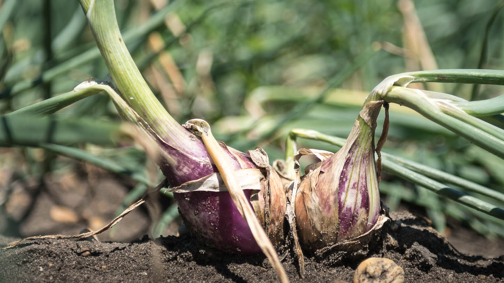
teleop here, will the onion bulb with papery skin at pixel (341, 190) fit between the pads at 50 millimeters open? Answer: Yes.
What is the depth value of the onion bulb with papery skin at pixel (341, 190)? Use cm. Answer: Roughly 23.4 centimeters.
